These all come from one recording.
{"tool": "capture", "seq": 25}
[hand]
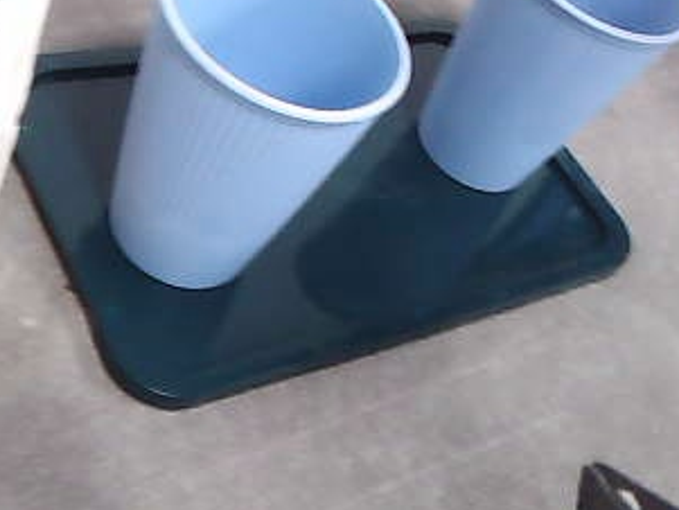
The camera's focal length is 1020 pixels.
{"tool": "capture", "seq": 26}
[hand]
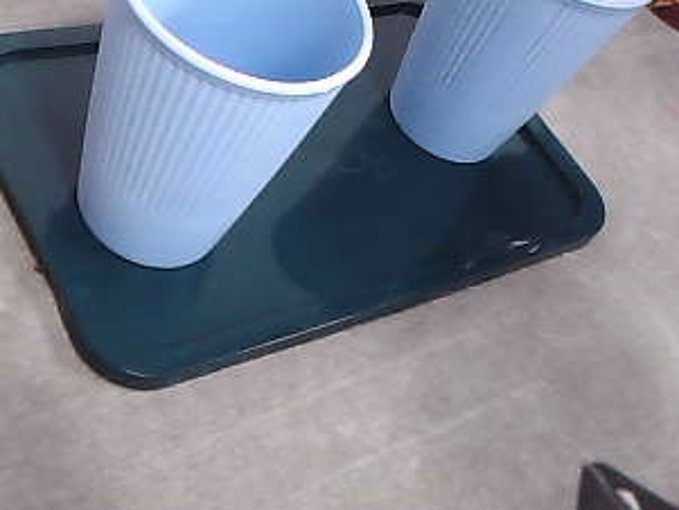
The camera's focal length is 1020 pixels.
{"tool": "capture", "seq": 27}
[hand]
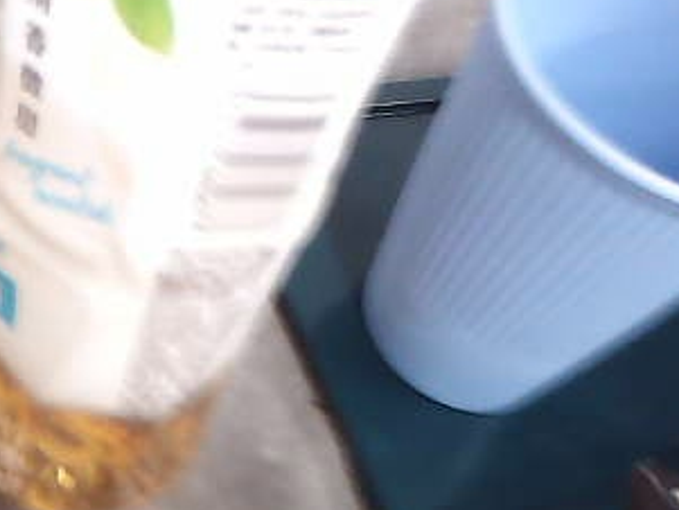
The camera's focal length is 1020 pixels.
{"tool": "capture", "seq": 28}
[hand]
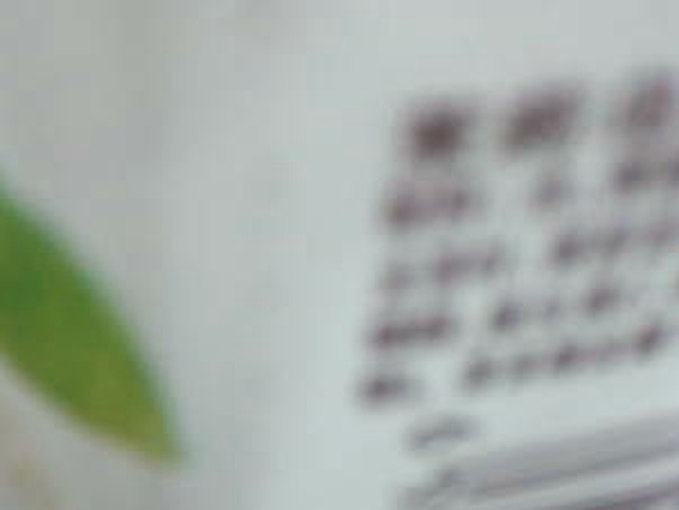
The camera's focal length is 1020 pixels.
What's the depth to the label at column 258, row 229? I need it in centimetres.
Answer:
about 4.7 cm
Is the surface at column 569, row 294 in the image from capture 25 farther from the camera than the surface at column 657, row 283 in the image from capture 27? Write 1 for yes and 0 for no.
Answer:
1
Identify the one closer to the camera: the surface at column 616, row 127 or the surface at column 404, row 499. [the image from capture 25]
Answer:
the surface at column 404, row 499
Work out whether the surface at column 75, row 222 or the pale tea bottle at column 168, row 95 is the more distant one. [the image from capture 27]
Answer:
the surface at column 75, row 222
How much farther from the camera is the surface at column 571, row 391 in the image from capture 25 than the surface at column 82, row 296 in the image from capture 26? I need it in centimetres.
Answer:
8.3 cm
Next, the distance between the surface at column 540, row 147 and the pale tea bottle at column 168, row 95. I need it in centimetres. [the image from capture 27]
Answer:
about 10.3 cm
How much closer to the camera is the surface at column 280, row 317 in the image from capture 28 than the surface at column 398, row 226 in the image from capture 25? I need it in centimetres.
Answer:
39.3 cm
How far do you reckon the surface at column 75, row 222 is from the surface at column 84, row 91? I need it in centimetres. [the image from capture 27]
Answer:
about 2.6 cm
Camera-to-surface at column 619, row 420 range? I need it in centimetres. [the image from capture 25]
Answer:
about 43.3 cm
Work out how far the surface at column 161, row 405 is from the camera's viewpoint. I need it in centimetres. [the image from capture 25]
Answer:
about 34.4 cm
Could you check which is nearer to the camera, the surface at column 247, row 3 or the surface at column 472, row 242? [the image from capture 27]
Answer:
the surface at column 247, row 3
